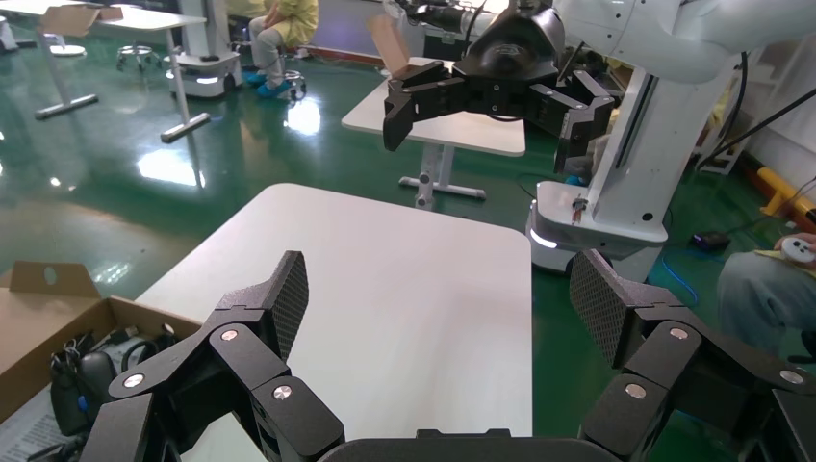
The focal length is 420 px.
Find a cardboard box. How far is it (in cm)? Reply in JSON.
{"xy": [66, 19], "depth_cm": 219.6}
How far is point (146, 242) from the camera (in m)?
1.92
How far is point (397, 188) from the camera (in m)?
2.56
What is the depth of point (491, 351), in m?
0.61
